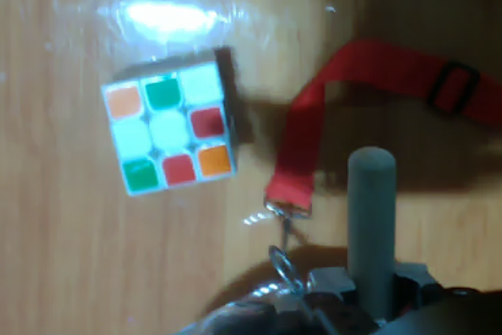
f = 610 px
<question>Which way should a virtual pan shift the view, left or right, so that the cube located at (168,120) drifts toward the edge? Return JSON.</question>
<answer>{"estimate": "right"}</answer>
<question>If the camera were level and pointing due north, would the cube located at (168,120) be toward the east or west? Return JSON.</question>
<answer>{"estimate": "west"}</answer>
